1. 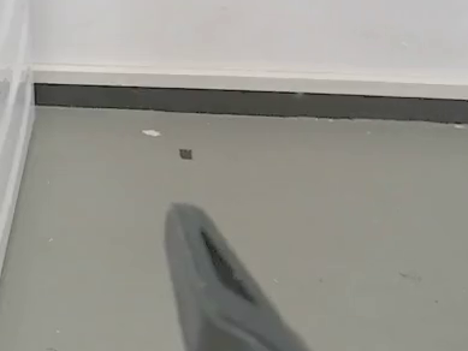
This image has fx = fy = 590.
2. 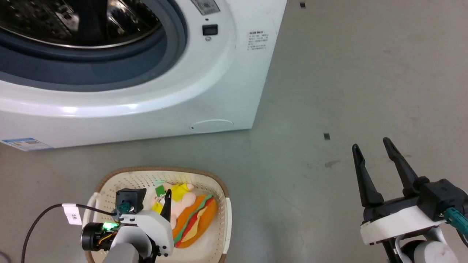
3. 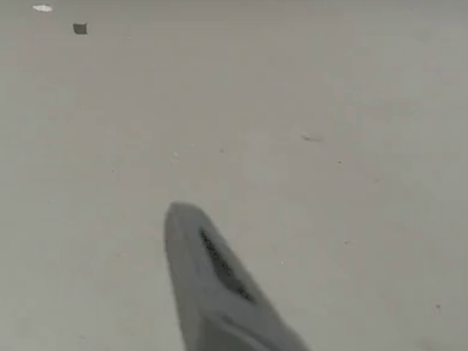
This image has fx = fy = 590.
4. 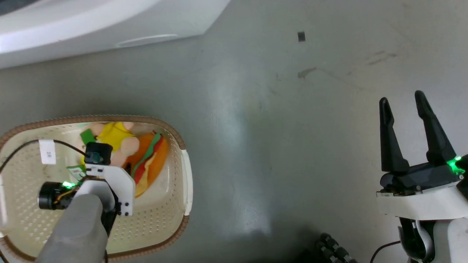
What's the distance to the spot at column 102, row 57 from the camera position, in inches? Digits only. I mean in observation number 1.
33.0
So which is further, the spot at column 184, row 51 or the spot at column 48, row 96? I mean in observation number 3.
spot at column 184, row 51
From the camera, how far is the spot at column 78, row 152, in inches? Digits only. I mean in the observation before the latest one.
23.6
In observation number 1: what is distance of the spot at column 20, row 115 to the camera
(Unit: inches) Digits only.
28.6
